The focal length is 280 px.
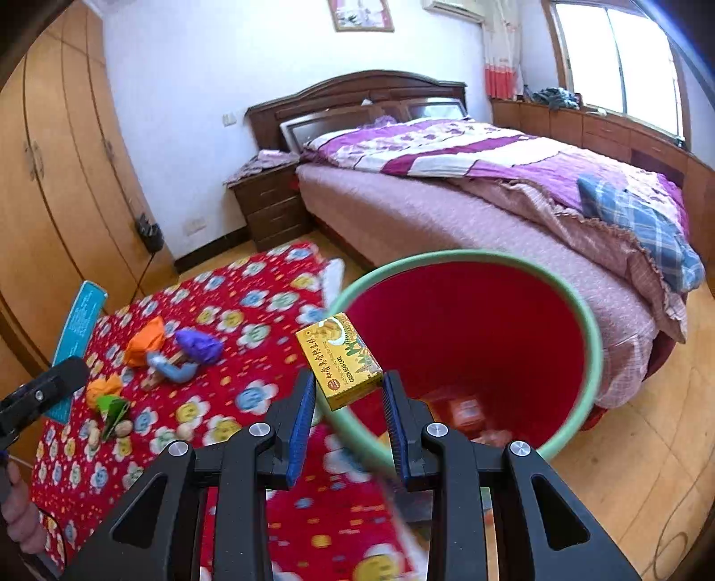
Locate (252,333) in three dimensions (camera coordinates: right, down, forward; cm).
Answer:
(-11.0, 3.1, 29.1)

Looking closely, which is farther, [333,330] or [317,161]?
[317,161]

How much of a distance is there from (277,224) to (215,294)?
4.781ft

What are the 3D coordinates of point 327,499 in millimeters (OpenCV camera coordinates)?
(-16, 124, 145)

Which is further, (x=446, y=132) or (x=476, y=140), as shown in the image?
(x=446, y=132)

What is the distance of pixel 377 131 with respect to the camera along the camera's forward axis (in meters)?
1.528

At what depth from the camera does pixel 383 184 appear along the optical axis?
0.978m

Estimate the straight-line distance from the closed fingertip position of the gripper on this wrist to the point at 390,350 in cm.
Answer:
19.8

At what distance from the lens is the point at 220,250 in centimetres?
192.6

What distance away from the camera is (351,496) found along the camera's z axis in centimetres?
14.6

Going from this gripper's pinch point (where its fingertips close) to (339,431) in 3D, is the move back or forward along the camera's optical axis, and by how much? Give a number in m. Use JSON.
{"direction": "forward", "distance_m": 0.039}

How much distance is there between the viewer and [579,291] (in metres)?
0.367

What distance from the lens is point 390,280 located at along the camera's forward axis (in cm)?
29.2

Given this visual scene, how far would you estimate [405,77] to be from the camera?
1746 millimetres

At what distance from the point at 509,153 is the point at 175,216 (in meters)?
2.123

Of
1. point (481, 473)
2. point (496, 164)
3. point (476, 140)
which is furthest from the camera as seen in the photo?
point (476, 140)

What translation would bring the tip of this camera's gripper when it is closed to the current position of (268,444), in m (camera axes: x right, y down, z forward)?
(-0.026, 0.005, -0.056)

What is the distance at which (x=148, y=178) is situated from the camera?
1.392 metres

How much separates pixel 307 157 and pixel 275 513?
1.867 m

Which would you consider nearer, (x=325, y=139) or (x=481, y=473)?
(x=481, y=473)

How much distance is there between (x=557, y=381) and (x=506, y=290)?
113 mm

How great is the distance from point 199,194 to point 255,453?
6.829 feet

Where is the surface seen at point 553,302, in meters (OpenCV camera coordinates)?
(0.195, -0.003, 0.215)

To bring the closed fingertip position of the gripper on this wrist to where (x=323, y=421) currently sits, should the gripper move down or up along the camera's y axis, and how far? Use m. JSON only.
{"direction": "down", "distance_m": 0.048}

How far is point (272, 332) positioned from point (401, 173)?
0.946 metres

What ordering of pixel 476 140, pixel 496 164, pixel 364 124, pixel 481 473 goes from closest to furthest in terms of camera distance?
pixel 481 473, pixel 496 164, pixel 476 140, pixel 364 124

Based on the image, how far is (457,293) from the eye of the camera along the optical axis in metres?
0.300
